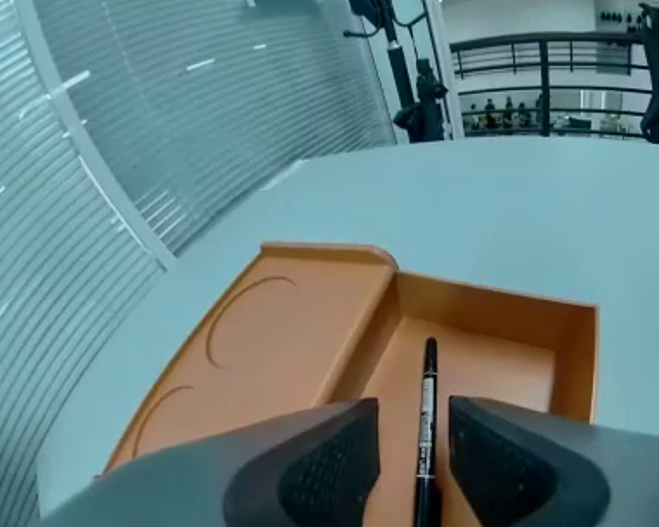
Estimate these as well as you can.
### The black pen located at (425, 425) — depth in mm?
133 millimetres

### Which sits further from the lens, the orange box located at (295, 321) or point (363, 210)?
point (363, 210)

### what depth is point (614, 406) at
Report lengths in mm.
86 millimetres

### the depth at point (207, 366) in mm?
185 millimetres

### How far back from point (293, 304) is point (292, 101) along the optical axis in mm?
616 millimetres

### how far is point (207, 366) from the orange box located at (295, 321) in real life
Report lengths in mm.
76 millimetres

